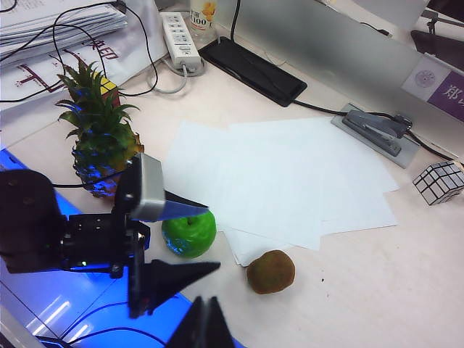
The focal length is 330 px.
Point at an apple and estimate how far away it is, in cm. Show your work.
Pixel: (189, 235)
Edges: (165, 242), (216, 231)
Apparent size = √((216 − 165)² + (242 − 231)²) = 52 px
Real size ≈ 7.3 cm
Distance from the camera = focal length × real size / apparent size = 330 × 7.3 / 52 = 46.3 cm
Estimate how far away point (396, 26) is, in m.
0.79
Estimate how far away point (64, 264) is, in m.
0.33
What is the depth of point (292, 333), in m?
0.47
